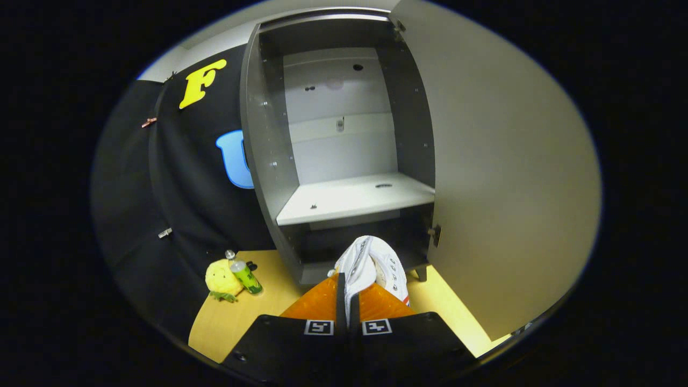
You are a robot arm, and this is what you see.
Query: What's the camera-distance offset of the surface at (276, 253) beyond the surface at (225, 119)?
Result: Around 0.174 metres, I think.
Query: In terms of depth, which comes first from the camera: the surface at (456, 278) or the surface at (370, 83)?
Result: The surface at (456, 278) is in front.
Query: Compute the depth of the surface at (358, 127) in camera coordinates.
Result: Depth: 0.497 metres.
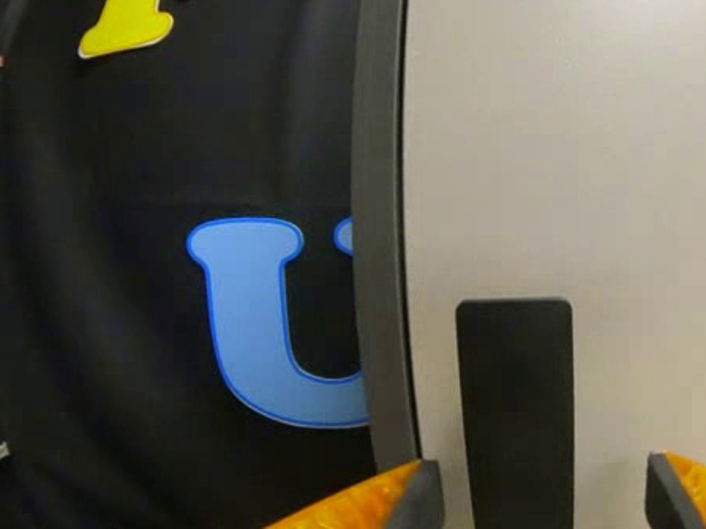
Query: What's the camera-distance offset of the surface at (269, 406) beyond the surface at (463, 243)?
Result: Around 0.464 metres, I think.
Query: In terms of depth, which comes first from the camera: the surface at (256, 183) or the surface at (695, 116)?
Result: The surface at (695, 116) is in front.
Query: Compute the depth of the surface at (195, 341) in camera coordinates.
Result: Depth: 0.631 metres.
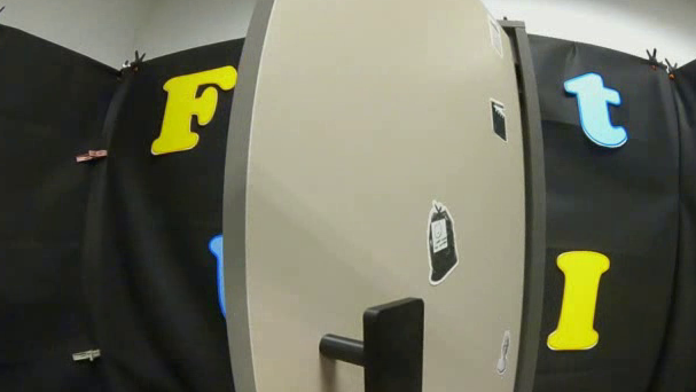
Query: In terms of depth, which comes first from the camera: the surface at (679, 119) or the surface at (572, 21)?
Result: The surface at (679, 119) is in front.
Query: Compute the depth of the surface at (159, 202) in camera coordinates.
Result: Depth: 0.903 metres.
